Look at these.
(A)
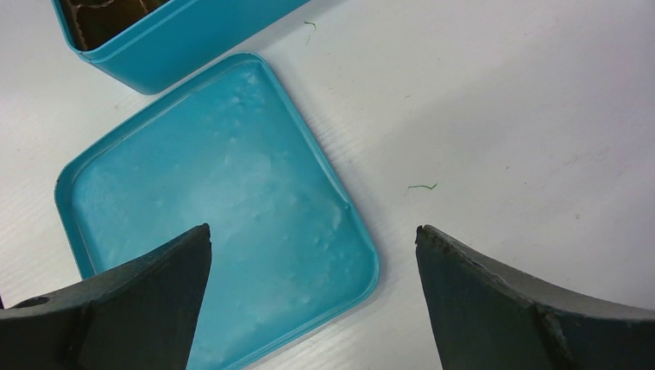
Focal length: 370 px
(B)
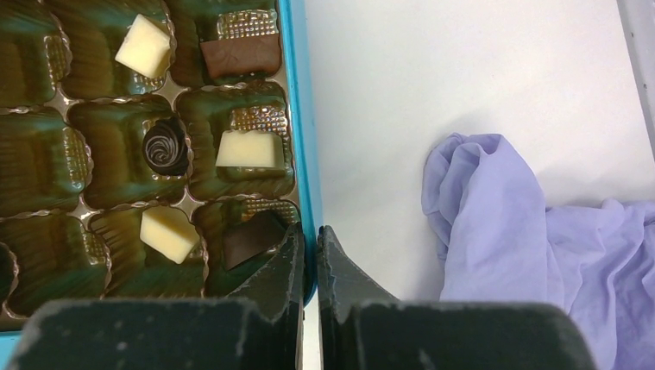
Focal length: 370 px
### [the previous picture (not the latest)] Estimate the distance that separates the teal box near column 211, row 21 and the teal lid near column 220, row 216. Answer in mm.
126

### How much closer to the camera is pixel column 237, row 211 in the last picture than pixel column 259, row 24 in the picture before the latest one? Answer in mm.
91

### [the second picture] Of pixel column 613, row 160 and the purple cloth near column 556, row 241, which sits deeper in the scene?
pixel column 613, row 160

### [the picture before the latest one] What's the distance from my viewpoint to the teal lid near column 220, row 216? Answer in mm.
247

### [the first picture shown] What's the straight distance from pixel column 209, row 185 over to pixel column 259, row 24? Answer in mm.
117

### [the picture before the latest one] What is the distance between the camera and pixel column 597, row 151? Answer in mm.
212

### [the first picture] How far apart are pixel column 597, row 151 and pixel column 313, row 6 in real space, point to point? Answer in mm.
198

